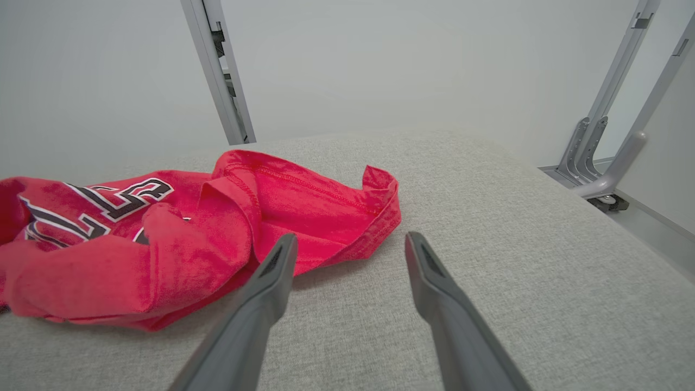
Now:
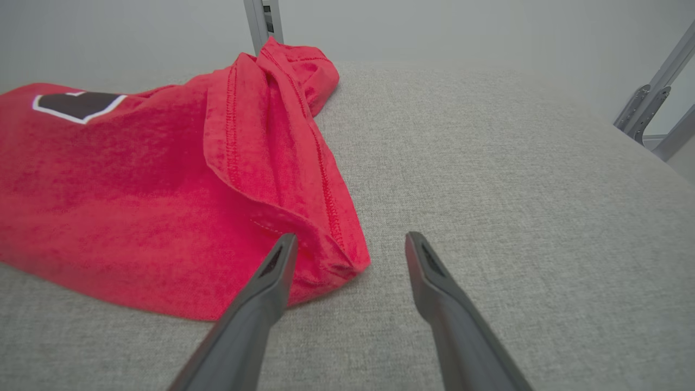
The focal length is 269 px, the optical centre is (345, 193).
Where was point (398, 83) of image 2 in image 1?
[348, 161]
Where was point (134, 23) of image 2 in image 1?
[102, 111]
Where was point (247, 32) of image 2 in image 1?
[213, 110]
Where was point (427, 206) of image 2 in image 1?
[368, 298]
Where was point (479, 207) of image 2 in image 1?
hidden
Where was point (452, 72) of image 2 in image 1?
[397, 142]
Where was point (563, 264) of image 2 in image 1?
hidden
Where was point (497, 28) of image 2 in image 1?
[441, 87]
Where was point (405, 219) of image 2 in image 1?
[347, 316]
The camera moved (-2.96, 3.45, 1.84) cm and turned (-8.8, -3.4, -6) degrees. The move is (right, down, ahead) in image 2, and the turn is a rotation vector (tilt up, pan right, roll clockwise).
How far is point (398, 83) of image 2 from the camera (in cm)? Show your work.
In image 1: (348, 161)
Lens distortion: small
With the camera's turn undone = (348, 161) rotated by (8.8, 3.4, 6) degrees = (370, 119)
Shift in y = 119 - 83 = 36 px
Pixels from centre = 119 - 193 = -74 px
Depth = (focal length · move down - pixels from centre · move ahead) / shift = (269 · 3.45 - (-74) · 1.84) / 36 = (928.05 - (-136.16)) / 36 = 1064.21 / 36 = 29.6 cm
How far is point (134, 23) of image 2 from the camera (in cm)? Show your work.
In image 1: (102, 111)
Lens distortion: too large to triangulate
Depth ≈ 52.0 cm
